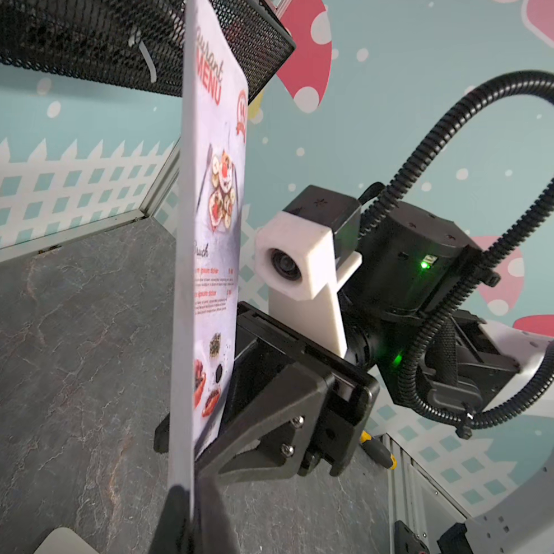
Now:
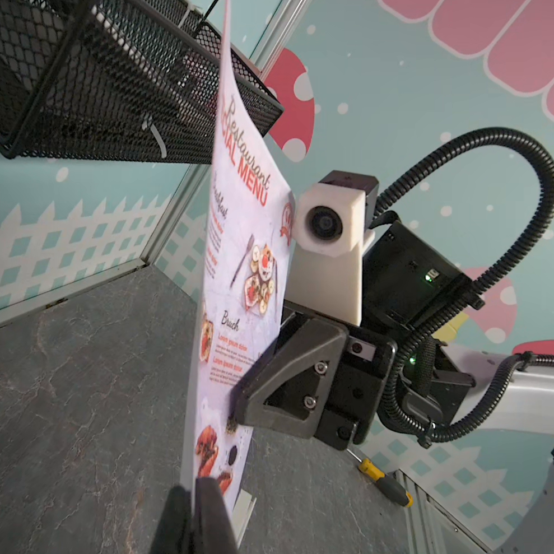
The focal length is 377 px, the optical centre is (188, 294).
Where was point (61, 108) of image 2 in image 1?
[25, 2]
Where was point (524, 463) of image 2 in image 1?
[511, 434]
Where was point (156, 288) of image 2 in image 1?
[154, 241]
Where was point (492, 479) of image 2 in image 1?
[477, 448]
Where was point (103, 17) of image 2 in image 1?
out of view
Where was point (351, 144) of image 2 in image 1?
[368, 96]
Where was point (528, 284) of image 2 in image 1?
[539, 256]
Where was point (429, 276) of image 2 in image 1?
moved
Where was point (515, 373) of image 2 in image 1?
moved
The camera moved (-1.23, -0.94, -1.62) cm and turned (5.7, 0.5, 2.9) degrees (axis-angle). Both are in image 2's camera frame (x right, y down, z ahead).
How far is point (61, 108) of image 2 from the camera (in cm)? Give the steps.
Same point in image 1: (25, 2)
Lens distortion: small, but non-square pixels can throw off triangulation
Estimated depth ≈ 18.0 cm
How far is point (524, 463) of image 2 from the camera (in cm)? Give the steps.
Same point in image 1: (511, 434)
Lens distortion: small, but non-square pixels can throw off triangulation
Estimated depth ≈ 72.3 cm
